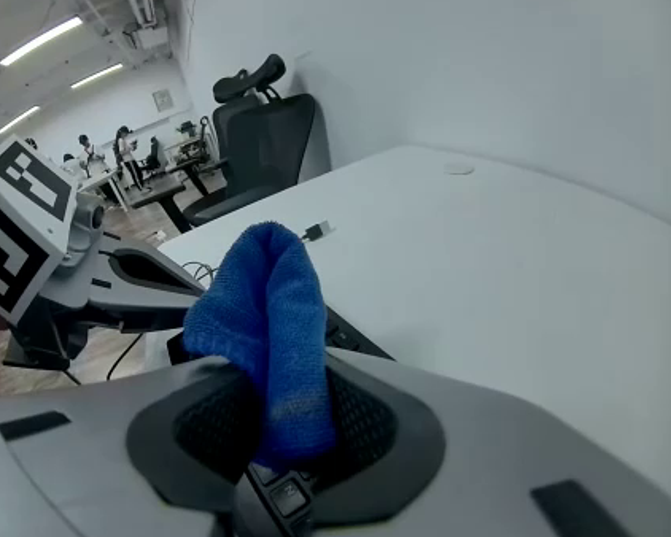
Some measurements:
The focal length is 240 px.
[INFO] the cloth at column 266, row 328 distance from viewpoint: 9.8 centimeters
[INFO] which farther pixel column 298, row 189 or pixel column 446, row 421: pixel column 298, row 189
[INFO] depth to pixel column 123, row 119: 297.6 centimeters
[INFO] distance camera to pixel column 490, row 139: 38.6 centimeters
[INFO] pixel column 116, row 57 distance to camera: 224.1 centimeters
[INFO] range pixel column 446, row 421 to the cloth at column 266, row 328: 7.1 centimeters
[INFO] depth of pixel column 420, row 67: 40.2 centimeters
